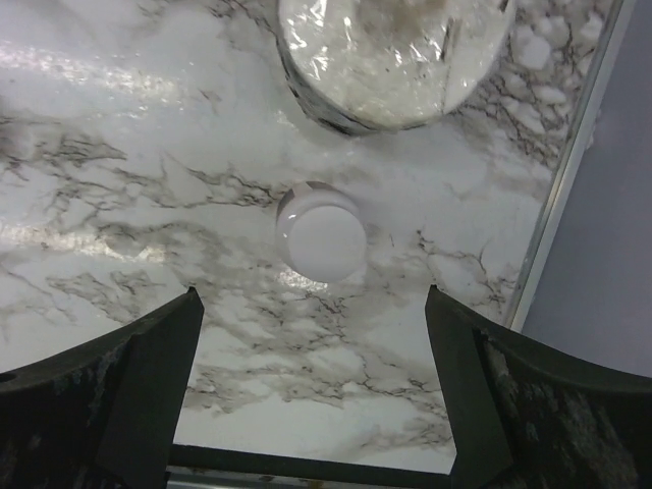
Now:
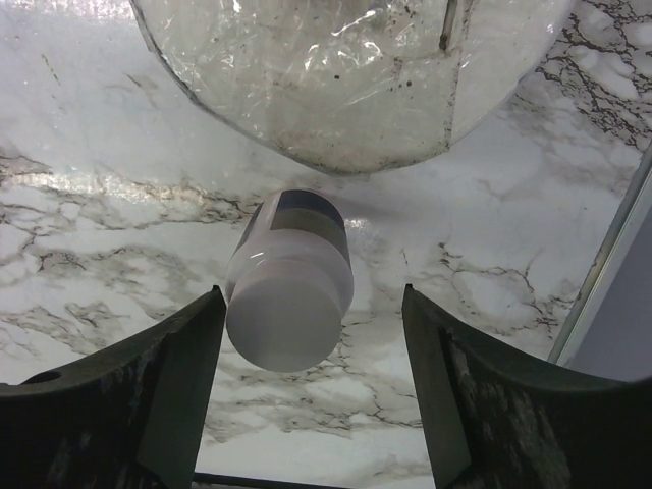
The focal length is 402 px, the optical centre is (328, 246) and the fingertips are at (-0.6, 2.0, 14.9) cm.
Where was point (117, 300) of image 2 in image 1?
[157, 269]
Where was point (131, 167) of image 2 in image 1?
[190, 158]
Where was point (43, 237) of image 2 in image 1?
[105, 211]
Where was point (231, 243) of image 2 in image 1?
[260, 223]
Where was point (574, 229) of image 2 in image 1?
[511, 225]
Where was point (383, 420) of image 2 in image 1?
[370, 389]
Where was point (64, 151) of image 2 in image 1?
[139, 141]
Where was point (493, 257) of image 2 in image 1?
[456, 243]
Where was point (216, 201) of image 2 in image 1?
[252, 188]
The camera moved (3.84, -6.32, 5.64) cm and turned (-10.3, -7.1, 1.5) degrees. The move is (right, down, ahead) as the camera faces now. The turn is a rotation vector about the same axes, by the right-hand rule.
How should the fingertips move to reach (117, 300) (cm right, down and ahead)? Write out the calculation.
In image 1: (157, 269)
Lens distortion: small
Corrected for the turn = (157, 269) rotated by (10.3, 7.1, -1.5) degrees = (212, 201)
Parallax in y = 201 − 300 = -99 px
Pixels from centre = 201 − 246 = -45 px
Depth = (focal length × move down − pixels from centre × move ahead) / parallax = (402 × (-6.32) − (-45) × 5.64) / (-99) = (-2540.64 − (-253.8)) / (-99) = -2286.84 / (-99) = 23.1 cm
Right of the camera ≈ -12.3 cm
Down from the camera ≈ 3.1 cm
From the fingertips = (right, down, depth) − fingertips = (-12.3, 3.1, 23.1) − (-0.6, 2.0, 14.9) = (-11.7, 1.1, 8.2) cm
If I closed now, would that point be between the fingertips? no
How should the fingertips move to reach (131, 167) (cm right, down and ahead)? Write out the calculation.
In image 1: (190, 158)
Lens distortion: small
Corrected for the turn = (190, 158) rotated by (10.3, 7.1, -1.5) degrees = (234, 86)
Parallax in x = 234 − 131 = 103 px
Pixels from centre = 234 − 328 = -94 px
Depth = (focal length × move right − pixels from centre × move ahead) / parallax = (402 × 3.84 − (-94) × 5.64) / 103 = (1543.68 − (-530.16)) / 103 = 2073.84 / 103 = 20.1 cm
Right of the camera ≈ -10.0 cm
Down from the camera ≈ -4.0 cm
From the fingertips = (right, down, depth) − fingertips = (-10.0, -4.0, 20.1) − (-0.6, 2.0, 14.9) = (-9.4, -6.0, 5.2) cm
If I closed now, would that point be between the fingertips? no
